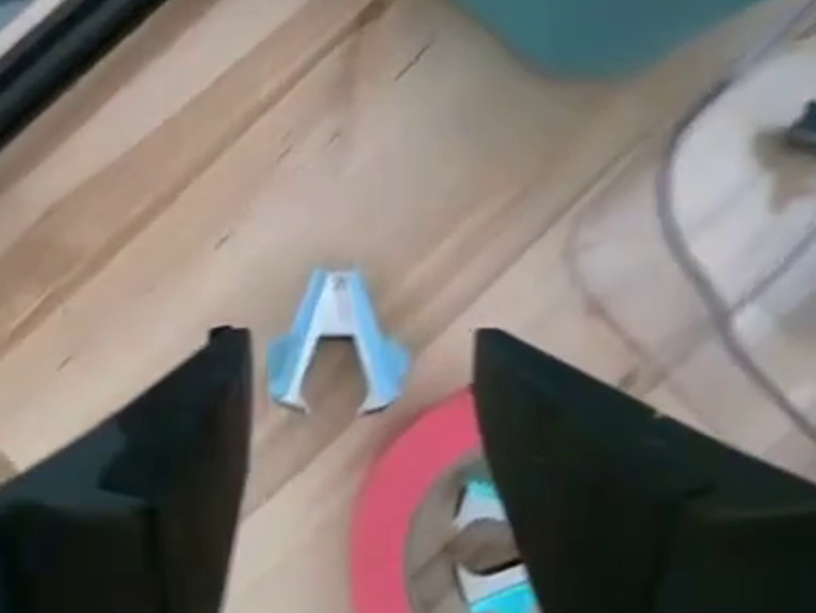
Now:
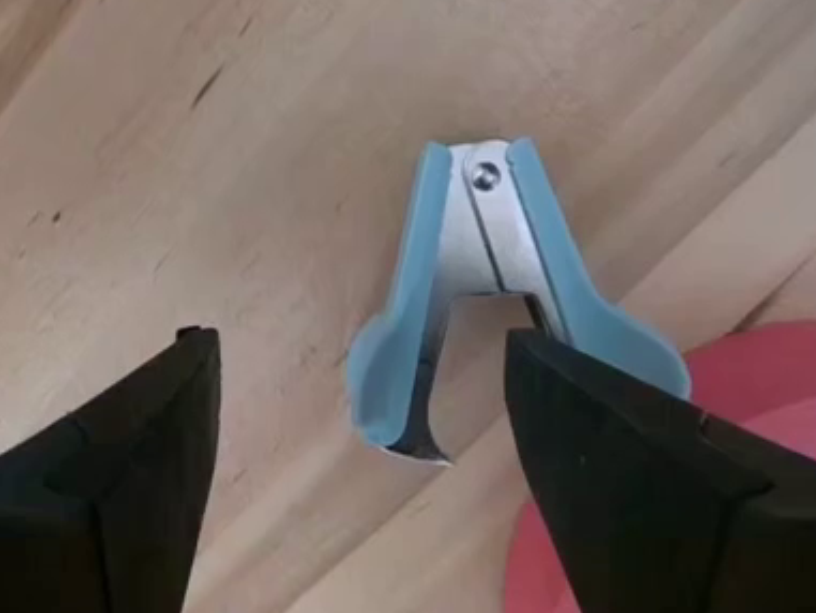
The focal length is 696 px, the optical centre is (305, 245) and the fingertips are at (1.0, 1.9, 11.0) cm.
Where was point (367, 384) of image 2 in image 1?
[275, 366]
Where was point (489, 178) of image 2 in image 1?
[341, 285]
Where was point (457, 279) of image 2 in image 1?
[322, 328]
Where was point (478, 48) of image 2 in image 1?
[344, 234]
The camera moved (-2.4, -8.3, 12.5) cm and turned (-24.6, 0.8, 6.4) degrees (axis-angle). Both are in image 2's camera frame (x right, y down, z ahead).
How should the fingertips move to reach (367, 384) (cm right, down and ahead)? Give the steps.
In image 1: (275, 366)
Lens distortion: small
Without the rotation = (275, 366) rotated by (24.6, -0.8, -6.4) degrees = (261, 66)
Parallax in y = 66 − 384 = -318 px
Pixels from centre = 66 − 245 = -179 px
Depth = (focal length × move down − pixels from centre × move ahead) ÷ parallax = (696 × (-8.3) − (-179) × 12.5) ÷ (-318) = (-5776.8 − (-2237.5)) ÷ (-318) = -3539.3 ÷ (-318) = 11.1 cm
Right of the camera = (x − centre x) × depth ÷ focal length = (367 − 305) × 11.1 ÷ 696 = 1.0 cm
Down from the camera = (y − centre y) × depth ÷ focal length = (384 − 245) × 11.1 ÷ 696 = 2.2 cm
Offset = (right, down, depth) − fingertips = (1.0, 2.2, 11.1) − (1.0, 1.9, 11.0) = (0.0, 0.3, 0.1) cm
Is that point where the fingertips would close? yes
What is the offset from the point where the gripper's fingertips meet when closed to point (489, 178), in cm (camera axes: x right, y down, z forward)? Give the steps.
In image 1: (341, 285)
Lens distortion: small
Without the rotation = (341, 285) rotated by (24.6, -0.8, -6.4) degrees = (320, -30)
Parallax in y = -30 − 178 = -208 px
Pixels from centre = -30 − 245 = -275 px
Depth = (focal length × move down − pixels from centre × move ahead) ÷ parallax = (696 × (-8.3) − (-275) × 12.5) ÷ (-208) = (-5776.8 − (-3437.5)) ÷ (-208) = -2339.3 ÷ (-208) = 11.2 cm
Right of the camera = (x − centre x) × depth ÷ focal length = (489 − 305) × 11.2 ÷ 696 = 3.0 cm
Down from the camera = (y − centre y) × depth ÷ focal length = (178 − 245) × 11.2 ÷ 696 = -1.1 cm
Offset = (right, down, depth) − fingertips = (3.0, -1.1, 11.2) − (1.0, 1.9, 11.0) = (2.0, -3.0, 0.2) cm
Is that point where the fingertips would close? no
